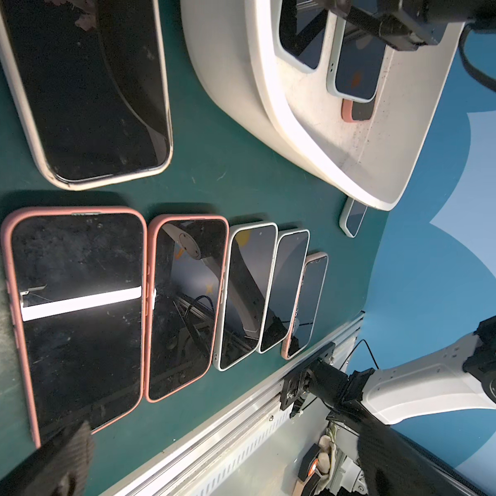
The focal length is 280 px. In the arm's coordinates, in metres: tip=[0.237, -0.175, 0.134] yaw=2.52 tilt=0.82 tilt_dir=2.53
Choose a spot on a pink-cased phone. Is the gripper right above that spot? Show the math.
Pink-cased phone: pixel (18, 215)
Spot straight below the gripper: (85, 297)
Error right in the picture ≈ -0.019 m
Error up in the picture ≈ 0.051 m
Picture right, in the arm's axes = (cos(yaw), sin(yaw)) = (cos(2.52), sin(2.52)) = (-0.813, 0.582)
Picture up, in the arm's axes = (-sin(yaw), cos(yaw)) = (-0.582, -0.813)
Move = error right × picture right + error up × picture up = -0.019 × (-0.813, 0.582) + 0.051 × (-0.582, -0.813) = (-0.014, -0.053) m
Goal = tip + move = (0.237, -0.175) + (-0.014, -0.053) = (0.223, -0.228) m
Length of the move = √((-0.014)² + (-0.053)²) = 0.055 m
Lined up (within 0.02 m)? 0.055 ≥ 0.02, so no
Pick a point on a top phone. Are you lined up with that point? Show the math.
Top phone: pixel (84, 67)
Spot straight below the gripper: (85, 297)
Error right in the picture ≈ 0.023 m
Error up in the picture ≈ 0.109 m
Picture right, in the arm's axes = (cos(yaw), sin(yaw)) = (cos(2.52), sin(2.52)) = (-0.813, 0.582)
Picture up, in the arm's axes = (-sin(yaw), cos(yaw)) = (-0.582, -0.813)
Move = error right × picture right + error up × picture up = 0.023 × (-0.813, 0.582) + 0.109 × (-0.582, -0.813) = (-0.082, -0.075) m
Goal = tip + move = (0.237, -0.175) + (-0.082, -0.075) = (0.155, -0.250) m
Length of the move = √((-0.082)² + (-0.075)²) = 0.111 m
Lined up (within 0.02 m)? 0.111 ≥ 0.02, so no
